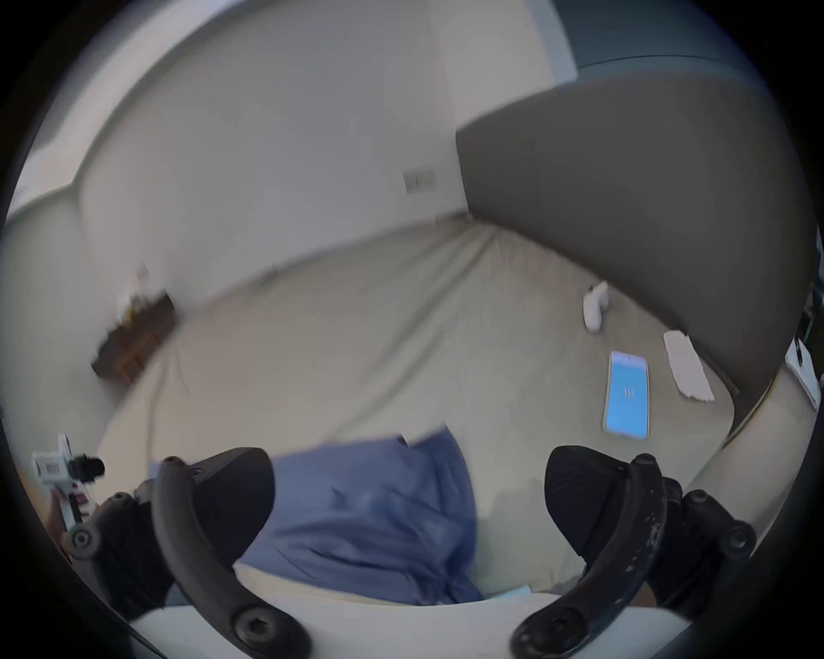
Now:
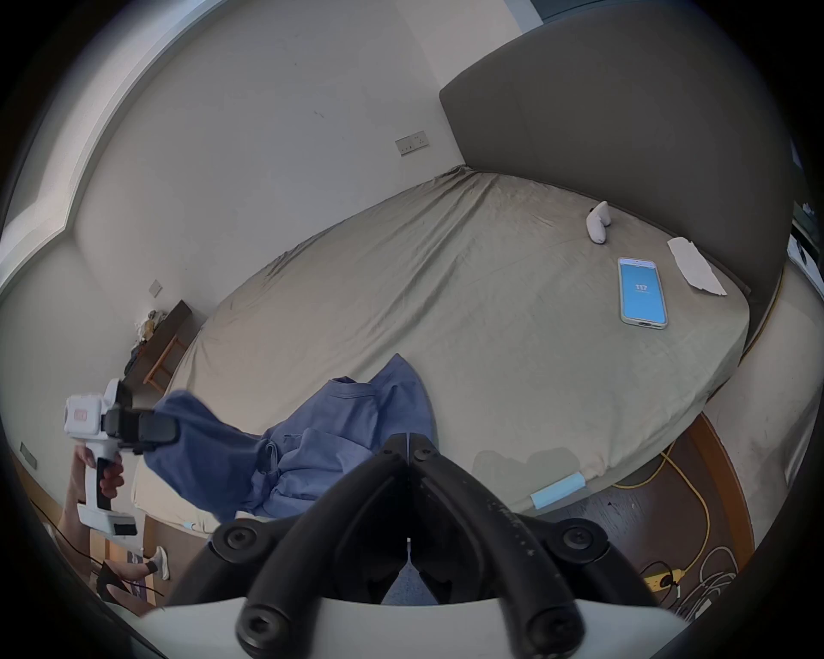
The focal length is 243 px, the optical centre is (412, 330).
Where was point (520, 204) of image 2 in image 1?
[518, 269]
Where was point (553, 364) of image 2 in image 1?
[524, 470]
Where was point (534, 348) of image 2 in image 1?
[507, 449]
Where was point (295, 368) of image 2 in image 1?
[263, 414]
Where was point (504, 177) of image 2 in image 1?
[505, 232]
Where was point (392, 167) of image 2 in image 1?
[395, 201]
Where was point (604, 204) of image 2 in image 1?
[604, 285]
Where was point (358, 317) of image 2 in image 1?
[333, 373]
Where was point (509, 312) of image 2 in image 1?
[489, 403]
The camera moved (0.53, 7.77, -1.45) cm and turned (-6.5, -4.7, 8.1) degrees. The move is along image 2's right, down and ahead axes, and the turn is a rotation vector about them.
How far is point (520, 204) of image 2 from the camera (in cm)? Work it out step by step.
Match in image 1: (518, 269)
Lens distortion: too large to triangulate
Depth ≈ 59.1 cm
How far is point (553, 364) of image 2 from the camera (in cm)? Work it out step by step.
Match in image 1: (524, 470)
Lens distortion: too large to triangulate
Depth ≈ 25.9 cm
